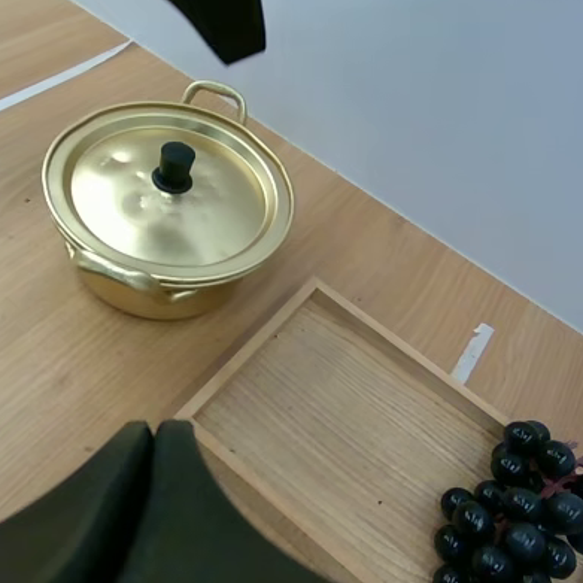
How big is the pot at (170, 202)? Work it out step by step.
Real size ≈ 16.6 cm
Edge pixels: (129, 102), (216, 305)
Apparent size = √((216 - 129)² + (305 - 102)²) = 221 px
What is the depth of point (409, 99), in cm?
46.3
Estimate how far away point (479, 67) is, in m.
0.42
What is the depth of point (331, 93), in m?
0.51
